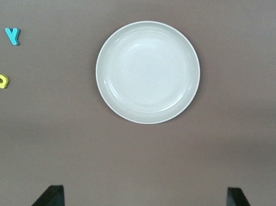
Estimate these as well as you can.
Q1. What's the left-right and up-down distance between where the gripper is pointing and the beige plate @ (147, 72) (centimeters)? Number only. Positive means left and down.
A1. 2.2, -5.6

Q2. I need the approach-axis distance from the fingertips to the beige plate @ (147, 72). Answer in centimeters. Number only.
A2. 39.3

